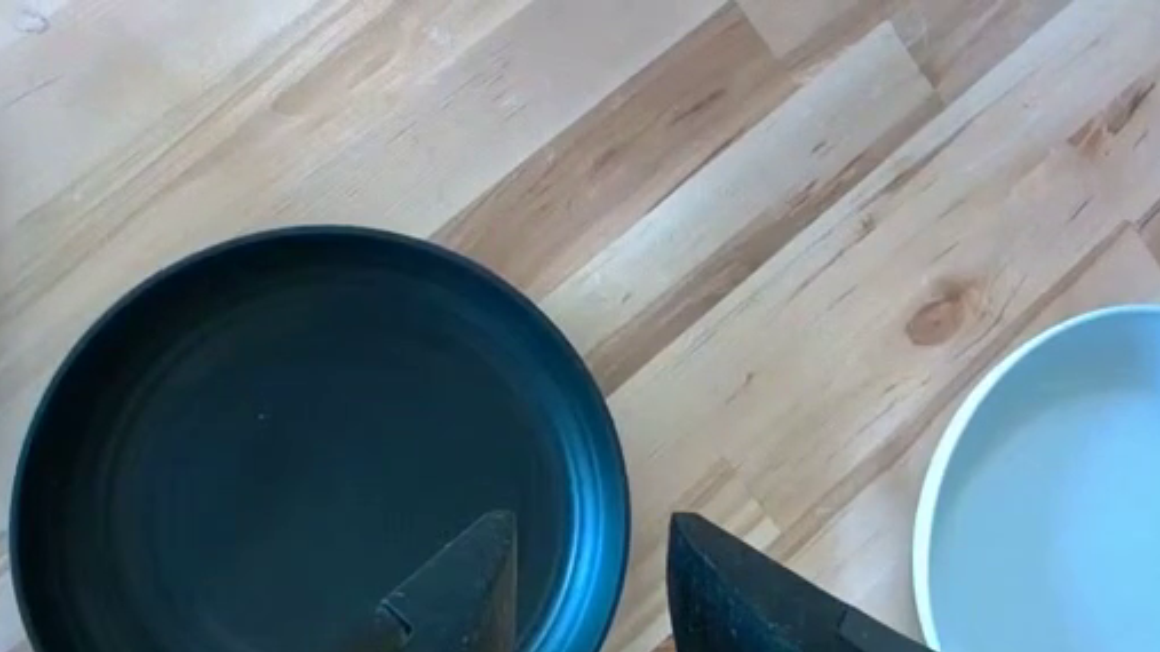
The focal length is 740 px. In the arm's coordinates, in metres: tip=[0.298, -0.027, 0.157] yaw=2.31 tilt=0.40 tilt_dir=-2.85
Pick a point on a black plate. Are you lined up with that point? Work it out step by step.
Black plate: at (323, 399)
Going straight down, the gripper lands at: (481, 475)
Gap right in the image ≈ -0.056 m
Gap up in the image ≈ 0.027 m
Image right, in the arm's axes = (cos(yaw), sin(yaw)) = (cos(2.31), sin(2.31)) = (-0.674, 0.739)
Image up, in the arm's axes = (-sin(yaw), cos(yaw)) = (-0.739, -0.674)
Move = gap right × image right + gap up × image up = -0.056 × (-0.674, 0.739) + 0.027 × (-0.739, -0.674) = (0.018, -0.060) m
Goal = tip + move = (0.298, -0.027) + (0.018, -0.060) = (0.316, -0.087) m
Length of the move = √(0.018² + (-0.060)²) = 0.063 m
Lined up (within 0.02 m)? 0.063 ≥ 0.02, so no
